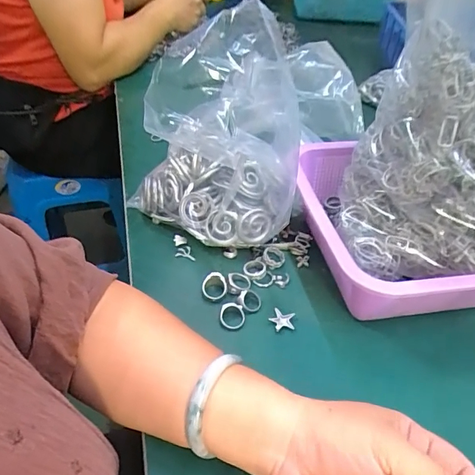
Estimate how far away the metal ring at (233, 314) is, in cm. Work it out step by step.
Edges: (232, 302), (232, 331)
True size ~ 2.7 cm
Size in the image = 331 - 302 = 29 px
Focal length ~ 410 px
Depth = focal length * true size / size in the image = 410 * 2.7 / 29 = 38.2 cm
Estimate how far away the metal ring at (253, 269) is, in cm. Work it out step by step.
Edges: (243, 269), (266, 269)
True size ~ 2.4 cm
Size in the image = 266 - 243 = 23 px
Depth = focal length * true size / size in the image = 410 * 2.4 / 23 = 42.8 cm
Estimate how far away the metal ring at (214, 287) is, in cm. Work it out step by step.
Edges: (214, 271), (214, 302)
True size ~ 3.0 cm
Size in the image = 302 - 271 = 31 px
Depth = focal length * true size / size in the image = 410 * 3.0 / 31 = 39.7 cm
